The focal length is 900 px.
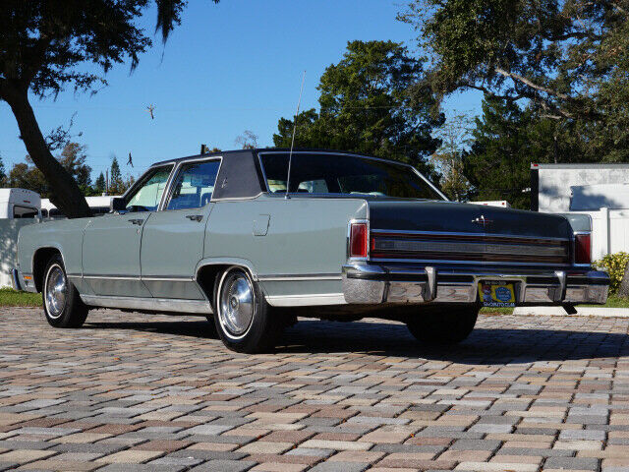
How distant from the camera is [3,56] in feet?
58.3

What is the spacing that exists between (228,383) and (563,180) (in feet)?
69.1

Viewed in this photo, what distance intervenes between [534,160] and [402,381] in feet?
211

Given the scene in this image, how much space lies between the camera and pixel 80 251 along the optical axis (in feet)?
30.7

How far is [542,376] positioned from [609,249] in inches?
516

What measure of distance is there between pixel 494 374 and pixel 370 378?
90 centimetres

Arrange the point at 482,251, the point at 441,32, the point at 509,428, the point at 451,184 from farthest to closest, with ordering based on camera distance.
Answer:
the point at 451,184
the point at 441,32
the point at 482,251
the point at 509,428

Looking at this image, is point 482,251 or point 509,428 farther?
point 482,251

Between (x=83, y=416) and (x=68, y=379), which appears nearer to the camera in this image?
(x=83, y=416)

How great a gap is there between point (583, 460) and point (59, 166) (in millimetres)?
17832

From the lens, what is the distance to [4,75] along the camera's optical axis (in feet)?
63.0

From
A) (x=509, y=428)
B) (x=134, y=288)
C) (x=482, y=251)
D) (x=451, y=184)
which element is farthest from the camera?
(x=451, y=184)

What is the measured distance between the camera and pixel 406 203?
659 centimetres

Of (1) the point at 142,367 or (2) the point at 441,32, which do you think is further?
(2) the point at 441,32

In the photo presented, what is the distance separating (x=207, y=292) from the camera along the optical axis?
305 inches

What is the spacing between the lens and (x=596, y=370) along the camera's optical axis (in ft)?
21.3

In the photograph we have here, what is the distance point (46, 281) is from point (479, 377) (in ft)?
19.1

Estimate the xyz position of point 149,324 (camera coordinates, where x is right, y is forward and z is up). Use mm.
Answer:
(-1966, 10727, -1062)

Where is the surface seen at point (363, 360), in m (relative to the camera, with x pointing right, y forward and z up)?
(0.39, 7.11, -0.98)

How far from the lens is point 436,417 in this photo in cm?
469

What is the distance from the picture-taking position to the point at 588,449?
3895mm

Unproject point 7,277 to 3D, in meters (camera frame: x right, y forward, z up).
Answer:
(-7.23, 21.14, -0.98)

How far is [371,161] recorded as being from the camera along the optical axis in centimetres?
809
